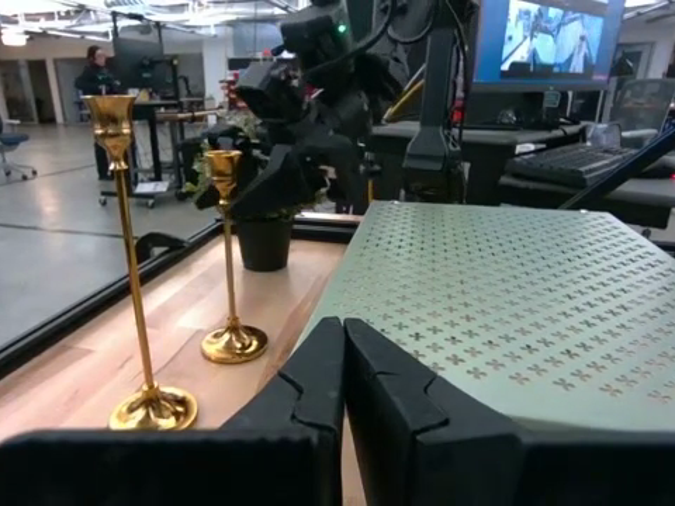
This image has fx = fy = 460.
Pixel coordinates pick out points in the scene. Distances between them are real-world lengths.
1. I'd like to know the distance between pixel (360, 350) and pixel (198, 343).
About 16.1 in.
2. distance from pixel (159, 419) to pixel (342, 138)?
About 10.7 in.
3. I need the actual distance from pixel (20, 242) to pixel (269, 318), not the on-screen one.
About 119.4 in.
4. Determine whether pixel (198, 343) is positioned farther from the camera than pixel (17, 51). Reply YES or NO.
NO.
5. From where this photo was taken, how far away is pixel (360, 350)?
About 3.4 in.
